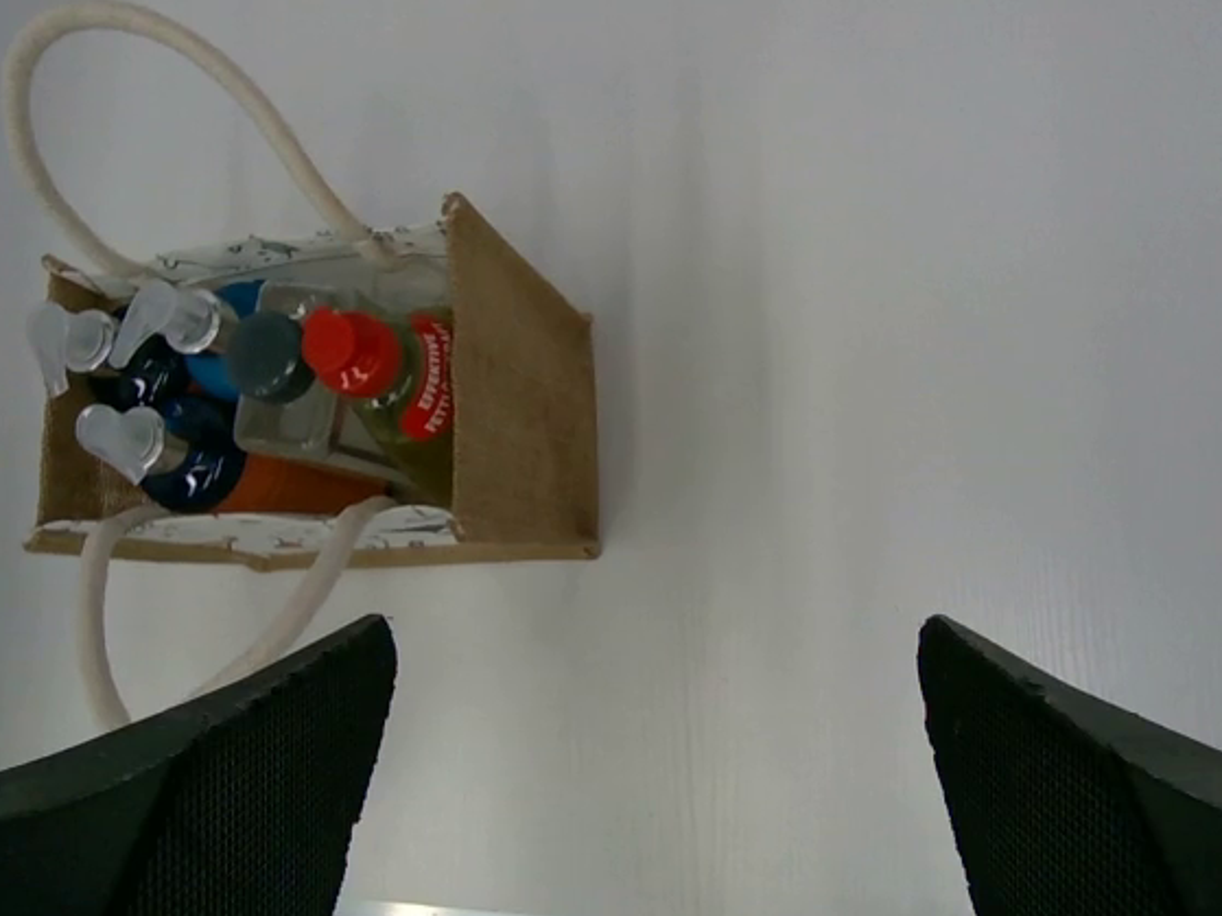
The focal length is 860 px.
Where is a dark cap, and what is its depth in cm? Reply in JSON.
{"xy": [267, 370], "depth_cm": 32.9}
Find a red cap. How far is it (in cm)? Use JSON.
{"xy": [350, 348], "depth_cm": 29.4}
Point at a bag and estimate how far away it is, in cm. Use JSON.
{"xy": [525, 503], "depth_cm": 38.7}
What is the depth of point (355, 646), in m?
0.13
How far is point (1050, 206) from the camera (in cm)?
44.6
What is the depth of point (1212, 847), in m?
0.07
